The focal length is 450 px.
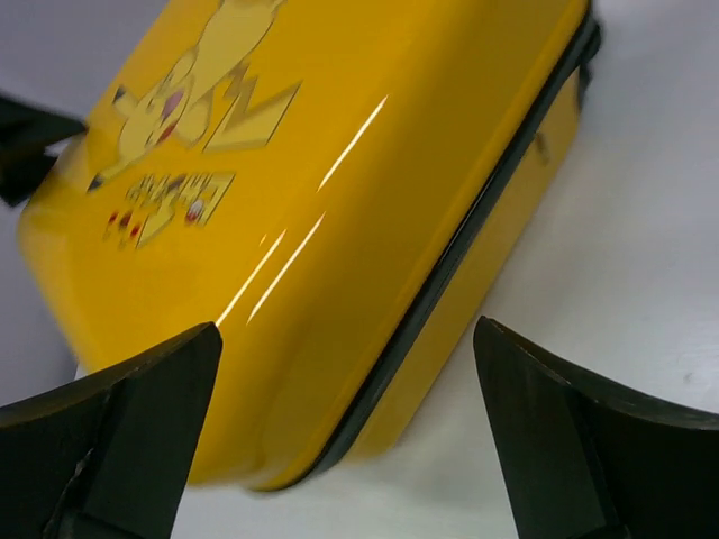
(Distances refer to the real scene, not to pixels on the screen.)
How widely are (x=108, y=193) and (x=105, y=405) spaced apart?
28.9 centimetres

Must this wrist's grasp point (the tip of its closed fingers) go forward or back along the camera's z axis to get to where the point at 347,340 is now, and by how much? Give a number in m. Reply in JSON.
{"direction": "forward", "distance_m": 0.075}

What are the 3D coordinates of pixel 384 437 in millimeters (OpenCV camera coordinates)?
(13, 111, 309)

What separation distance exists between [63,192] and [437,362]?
1.132 ft

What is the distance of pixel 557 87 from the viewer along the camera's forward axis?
261 mm

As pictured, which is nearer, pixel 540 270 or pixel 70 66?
pixel 540 270

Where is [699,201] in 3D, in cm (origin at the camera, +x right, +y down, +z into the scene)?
(24.5, -5.5, 32.8)

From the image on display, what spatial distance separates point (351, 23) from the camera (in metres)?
0.235

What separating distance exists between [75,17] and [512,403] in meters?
0.778

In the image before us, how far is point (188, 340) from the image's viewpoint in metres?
0.126

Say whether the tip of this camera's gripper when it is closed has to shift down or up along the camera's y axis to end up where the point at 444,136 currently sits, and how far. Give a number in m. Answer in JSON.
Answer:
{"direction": "up", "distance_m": 0.087}

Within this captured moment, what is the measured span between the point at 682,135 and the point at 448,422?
294mm

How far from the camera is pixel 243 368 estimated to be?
0.198 meters

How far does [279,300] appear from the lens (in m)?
0.198

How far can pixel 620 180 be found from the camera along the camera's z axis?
0.362 metres

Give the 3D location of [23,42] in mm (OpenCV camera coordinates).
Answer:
(-509, -348, 660)

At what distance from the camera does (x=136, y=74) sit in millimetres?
389

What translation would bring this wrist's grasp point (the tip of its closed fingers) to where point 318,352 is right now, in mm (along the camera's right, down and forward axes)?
(-17, 17, 65)

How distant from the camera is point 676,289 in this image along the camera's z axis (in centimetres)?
31.7

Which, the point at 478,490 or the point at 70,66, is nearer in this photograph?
the point at 478,490

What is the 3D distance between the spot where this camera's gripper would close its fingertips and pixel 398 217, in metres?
0.085

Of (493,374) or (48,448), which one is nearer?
(48,448)

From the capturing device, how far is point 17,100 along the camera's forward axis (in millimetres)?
385

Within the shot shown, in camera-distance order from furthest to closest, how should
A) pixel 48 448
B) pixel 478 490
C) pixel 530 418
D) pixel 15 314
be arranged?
pixel 15 314
pixel 478 490
pixel 530 418
pixel 48 448

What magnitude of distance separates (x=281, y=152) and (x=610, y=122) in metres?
0.306

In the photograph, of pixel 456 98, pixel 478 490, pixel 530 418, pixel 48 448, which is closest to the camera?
pixel 48 448

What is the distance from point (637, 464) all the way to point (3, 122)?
0.479 m
